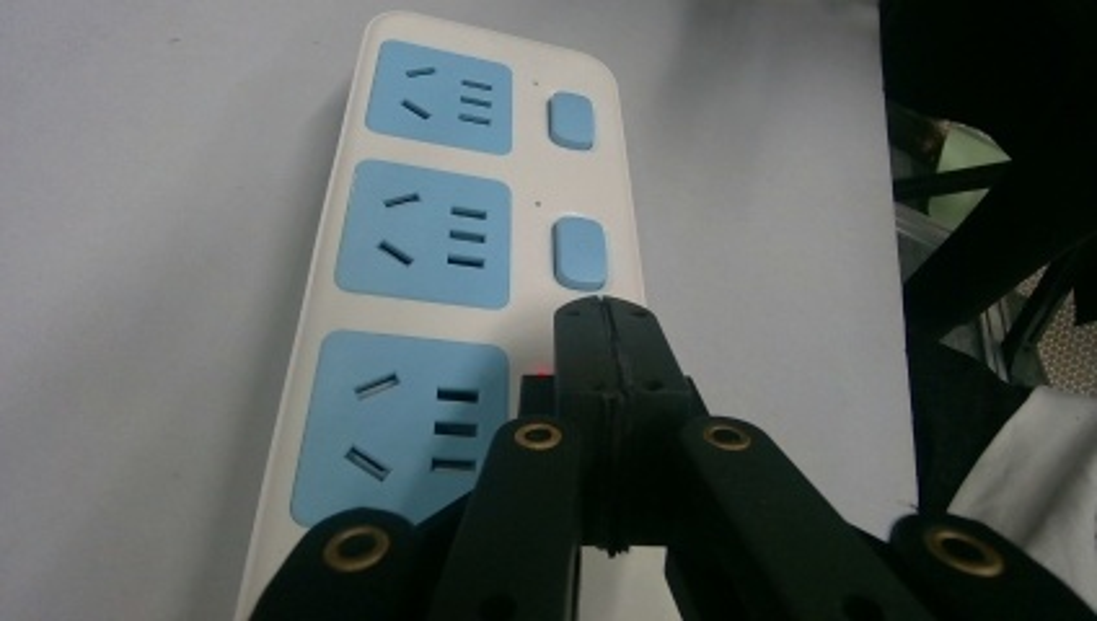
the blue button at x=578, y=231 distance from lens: 128 mm
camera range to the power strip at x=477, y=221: 122 mm
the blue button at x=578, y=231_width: 12 mm
